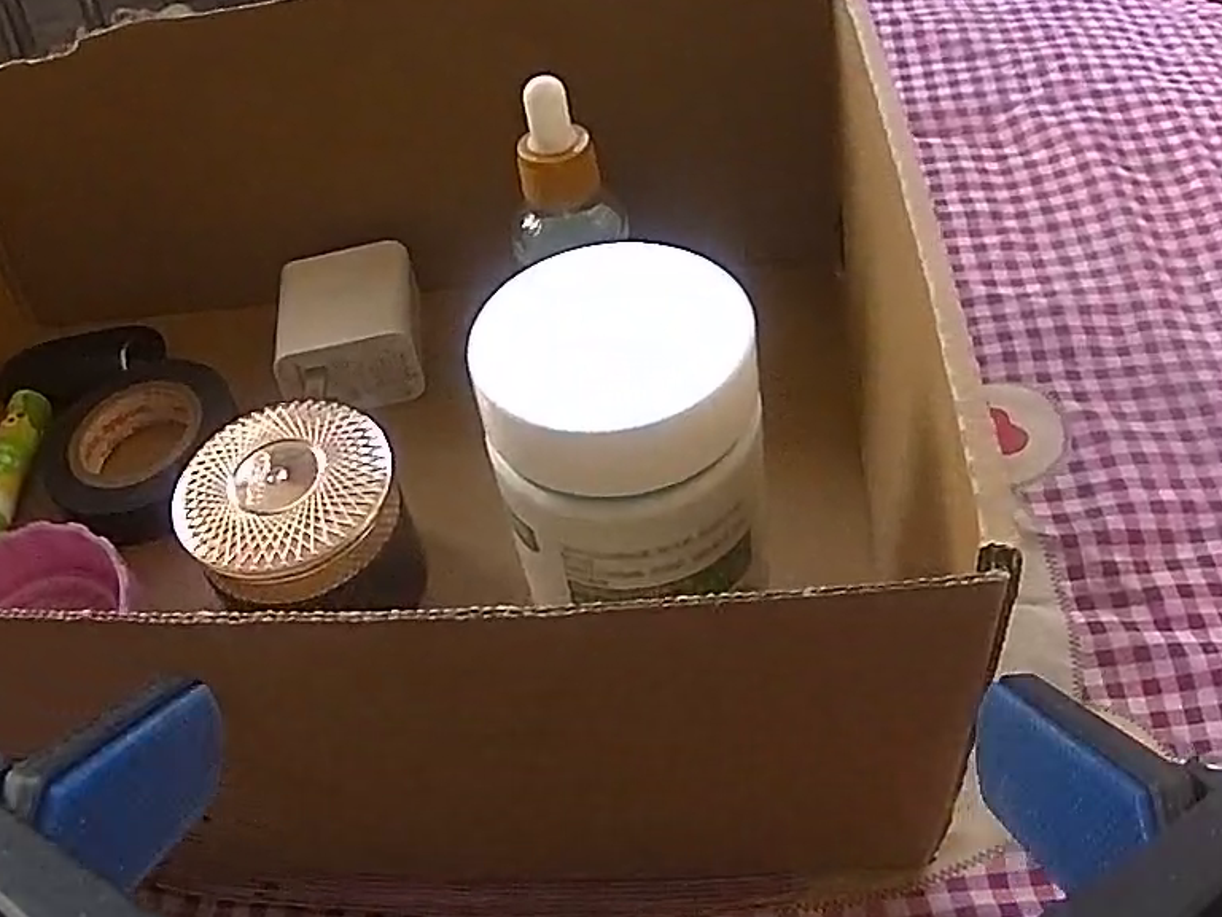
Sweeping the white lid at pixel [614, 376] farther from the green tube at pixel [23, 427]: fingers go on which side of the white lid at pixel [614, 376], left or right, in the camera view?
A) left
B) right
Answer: A
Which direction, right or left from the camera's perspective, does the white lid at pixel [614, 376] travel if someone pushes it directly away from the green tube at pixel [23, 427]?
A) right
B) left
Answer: A
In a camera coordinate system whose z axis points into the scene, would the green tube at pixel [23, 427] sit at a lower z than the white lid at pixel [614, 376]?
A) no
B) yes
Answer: A
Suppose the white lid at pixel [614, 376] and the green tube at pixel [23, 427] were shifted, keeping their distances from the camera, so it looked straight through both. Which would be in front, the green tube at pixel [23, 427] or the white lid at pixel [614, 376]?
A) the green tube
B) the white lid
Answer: B
